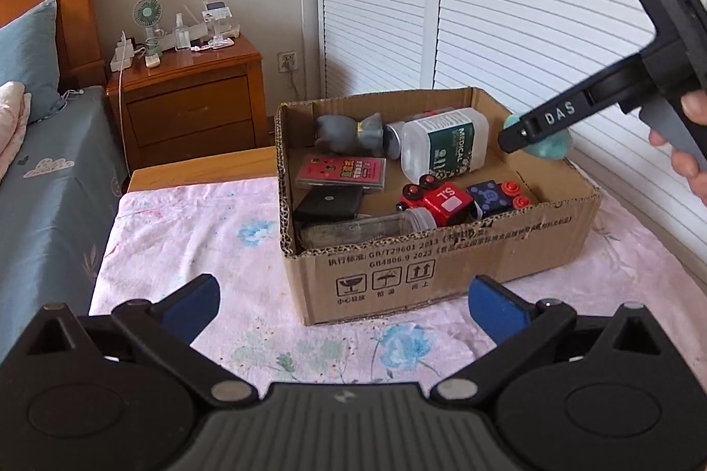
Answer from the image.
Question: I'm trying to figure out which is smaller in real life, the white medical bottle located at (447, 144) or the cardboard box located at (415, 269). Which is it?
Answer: the white medical bottle

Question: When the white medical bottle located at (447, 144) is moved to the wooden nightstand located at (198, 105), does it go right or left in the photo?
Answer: left

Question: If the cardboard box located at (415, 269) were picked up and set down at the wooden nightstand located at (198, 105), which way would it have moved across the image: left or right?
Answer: left

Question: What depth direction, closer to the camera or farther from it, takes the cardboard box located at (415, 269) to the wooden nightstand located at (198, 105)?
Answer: farther

